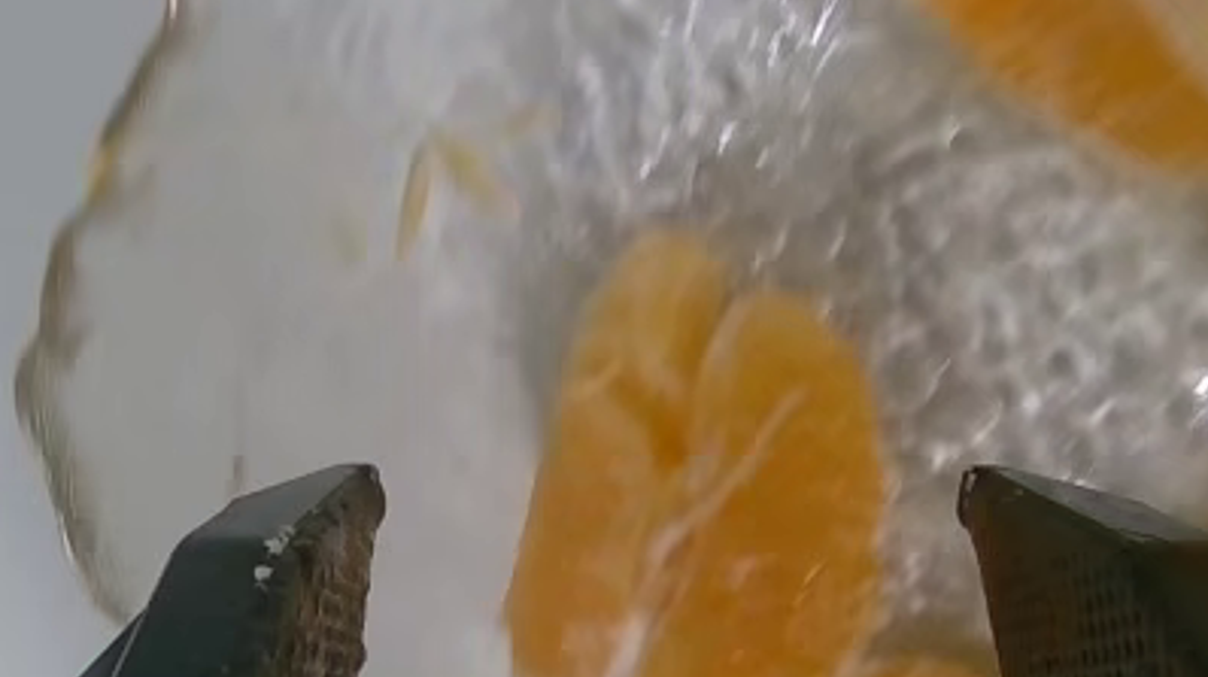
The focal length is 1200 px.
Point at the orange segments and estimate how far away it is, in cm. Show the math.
Pixel: (702, 547)
Edges: (536, 494), (877, 583)
Size in pixels = sqrt((877 - 536)^2 + (583 - 494)^2) = 352 px
Actual size: about 4.2 cm
Depth = focal length * actual size / size in pixels = 1200 * 4.2 / 352 = 14.3 cm
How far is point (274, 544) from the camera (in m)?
0.08
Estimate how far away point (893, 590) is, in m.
0.14
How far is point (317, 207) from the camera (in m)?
0.17
